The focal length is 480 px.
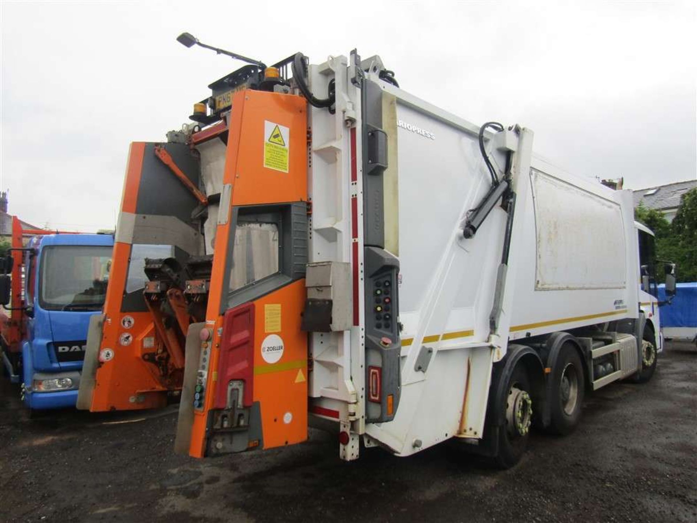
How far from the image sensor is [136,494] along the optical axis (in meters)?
3.78

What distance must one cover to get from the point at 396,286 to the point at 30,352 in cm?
498

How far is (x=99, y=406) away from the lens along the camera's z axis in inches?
160

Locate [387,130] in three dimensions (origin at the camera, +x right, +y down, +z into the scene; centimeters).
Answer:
(26, -86, 314)

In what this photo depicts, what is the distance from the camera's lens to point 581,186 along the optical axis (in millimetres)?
5883

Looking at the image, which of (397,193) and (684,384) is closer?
(397,193)

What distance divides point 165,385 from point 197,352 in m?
1.84

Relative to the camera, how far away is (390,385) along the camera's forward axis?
292cm

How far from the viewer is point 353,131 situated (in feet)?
9.82

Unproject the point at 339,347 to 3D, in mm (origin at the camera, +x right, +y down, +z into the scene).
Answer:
(-53, 531, 2949)

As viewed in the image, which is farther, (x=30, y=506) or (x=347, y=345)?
(x=30, y=506)

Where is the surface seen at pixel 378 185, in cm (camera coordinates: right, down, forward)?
(19, -49, 306)

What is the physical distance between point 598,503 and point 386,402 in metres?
2.01

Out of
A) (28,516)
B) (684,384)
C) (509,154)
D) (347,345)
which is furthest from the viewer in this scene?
(684,384)

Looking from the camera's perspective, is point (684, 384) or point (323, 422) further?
point (684, 384)

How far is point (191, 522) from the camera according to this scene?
3299 mm

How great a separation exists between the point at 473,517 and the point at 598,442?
2310 millimetres

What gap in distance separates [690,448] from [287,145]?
15.9 feet

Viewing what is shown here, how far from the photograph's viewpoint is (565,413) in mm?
5160

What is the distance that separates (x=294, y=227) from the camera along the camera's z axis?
118 inches

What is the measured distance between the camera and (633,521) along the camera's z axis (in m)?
3.32

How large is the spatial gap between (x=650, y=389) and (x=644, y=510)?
4587mm

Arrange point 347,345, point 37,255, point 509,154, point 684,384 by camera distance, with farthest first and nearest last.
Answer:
point 684,384 → point 37,255 → point 509,154 → point 347,345
